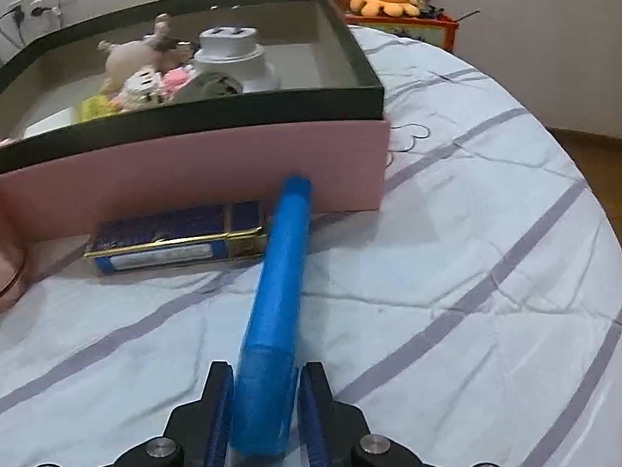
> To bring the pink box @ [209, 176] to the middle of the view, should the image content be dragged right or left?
right
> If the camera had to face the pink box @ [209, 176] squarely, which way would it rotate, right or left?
left
